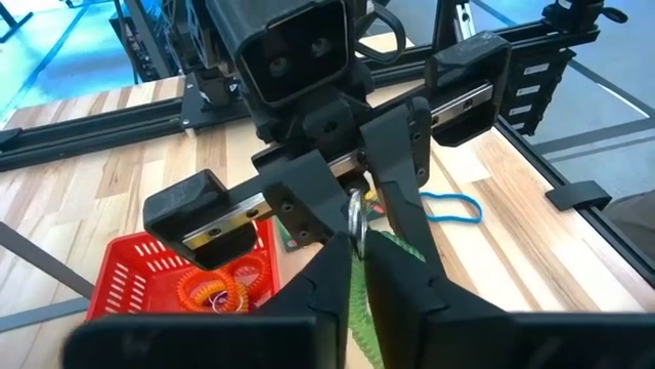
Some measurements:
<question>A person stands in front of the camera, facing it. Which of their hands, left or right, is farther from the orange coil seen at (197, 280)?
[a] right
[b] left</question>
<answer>b</answer>
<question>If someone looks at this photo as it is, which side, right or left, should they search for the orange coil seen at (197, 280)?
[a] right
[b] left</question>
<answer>b</answer>
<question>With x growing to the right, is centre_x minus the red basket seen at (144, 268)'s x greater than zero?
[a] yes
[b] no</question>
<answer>a</answer>
